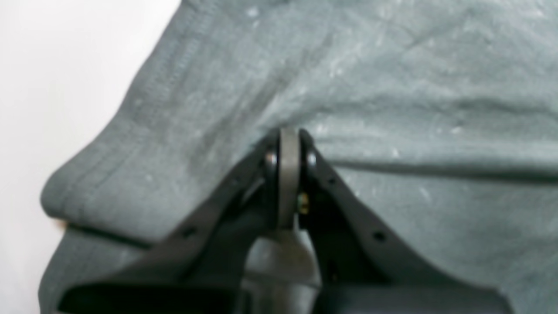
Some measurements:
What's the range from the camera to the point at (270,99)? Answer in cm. Approx. 14.4 centimeters.
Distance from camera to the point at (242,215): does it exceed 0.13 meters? Nope.
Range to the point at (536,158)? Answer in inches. Approx. 5.6 inches.
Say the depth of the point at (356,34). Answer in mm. Approx. 152 millimeters.
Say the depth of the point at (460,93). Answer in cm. Approx. 14.6 centimeters.
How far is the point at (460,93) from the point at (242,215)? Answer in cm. Approx. 15.2 centimeters.
